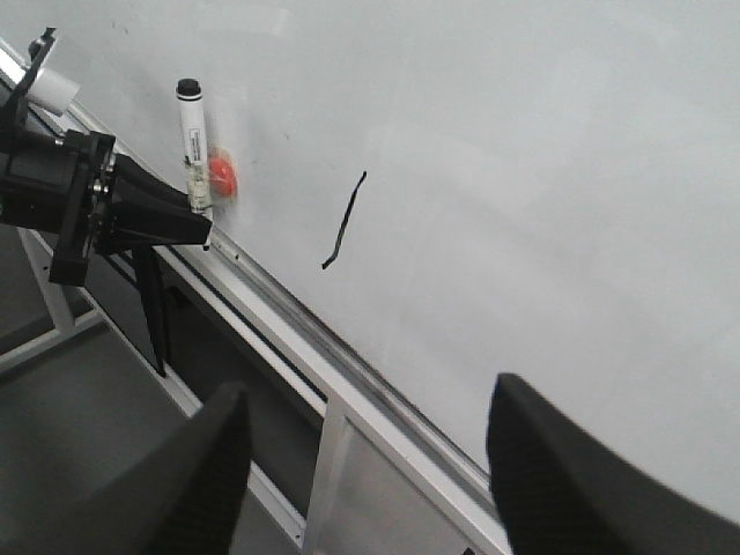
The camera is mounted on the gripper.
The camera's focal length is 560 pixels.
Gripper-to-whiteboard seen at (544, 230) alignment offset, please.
7 centimeters right and 0 centimeters up.
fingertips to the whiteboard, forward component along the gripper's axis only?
12 centimeters.
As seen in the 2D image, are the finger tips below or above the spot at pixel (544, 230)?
Below.
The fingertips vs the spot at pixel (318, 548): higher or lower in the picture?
Higher.
